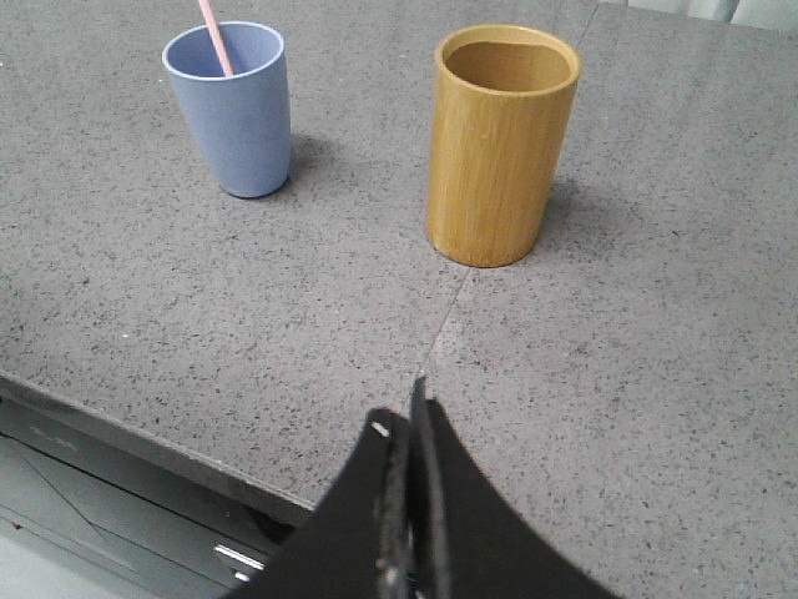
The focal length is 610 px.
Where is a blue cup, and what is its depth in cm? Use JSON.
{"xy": [237, 115], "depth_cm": 40.3}
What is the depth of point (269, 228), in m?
0.446
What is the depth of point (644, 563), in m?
0.290
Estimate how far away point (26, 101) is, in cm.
56.1
